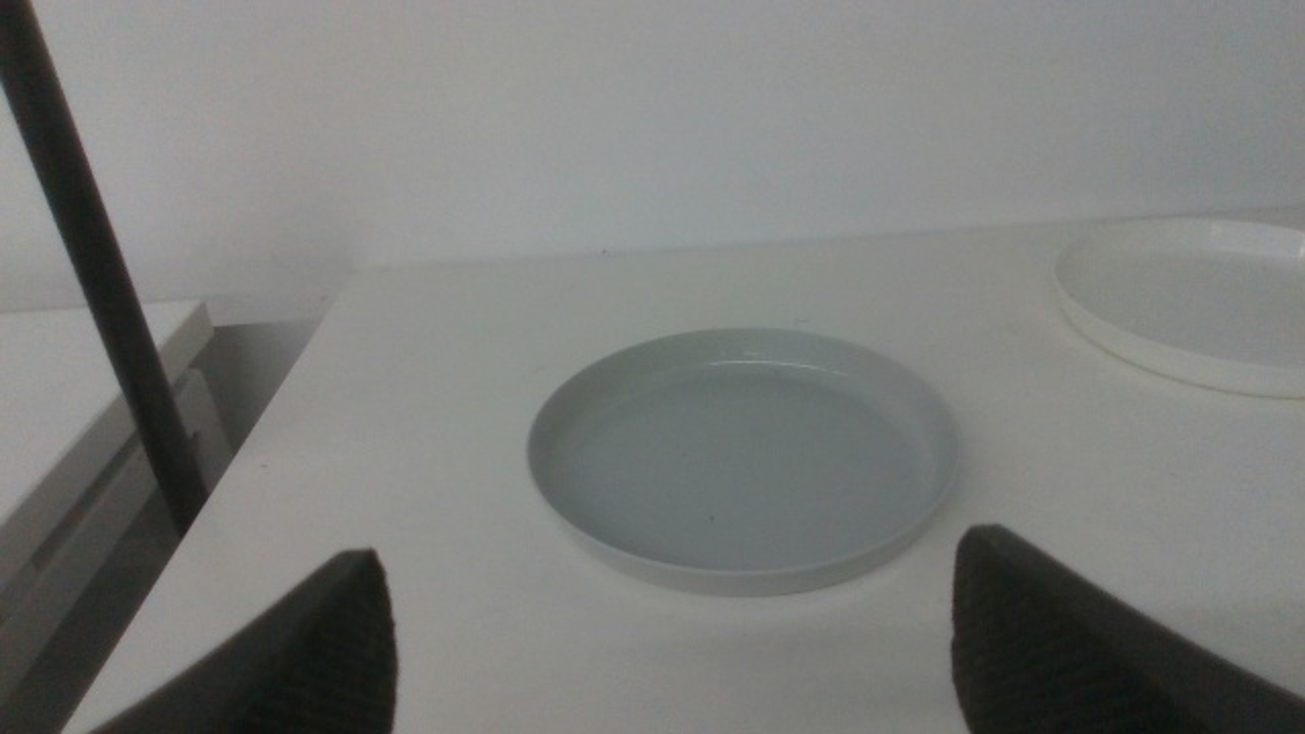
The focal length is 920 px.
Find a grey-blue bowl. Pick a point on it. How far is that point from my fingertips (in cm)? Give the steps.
Where the fingertips would meet: at (691, 593), depth: about 11.9 cm
Grey-blue bowl: at (745, 459), depth: about 40.7 cm
Ahead = object depth - fingertip depth = 40.7 - 11.9 = 28.8 cm
Right of the fingertips: about 3.3 cm
Down from the fingertips: about 1.0 cm
Distance = sqrt(ahead^2 + right^2 + down^2) = sqrt(28.8^2 + 3.3^2 + 1.0^2) = 29.0 cm
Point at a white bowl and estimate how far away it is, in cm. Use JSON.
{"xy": [1204, 302], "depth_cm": 50.6}
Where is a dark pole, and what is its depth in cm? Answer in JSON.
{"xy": [102, 264], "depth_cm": 39.9}
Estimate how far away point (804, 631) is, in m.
0.319
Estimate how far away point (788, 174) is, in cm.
59.8
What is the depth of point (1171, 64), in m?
0.560
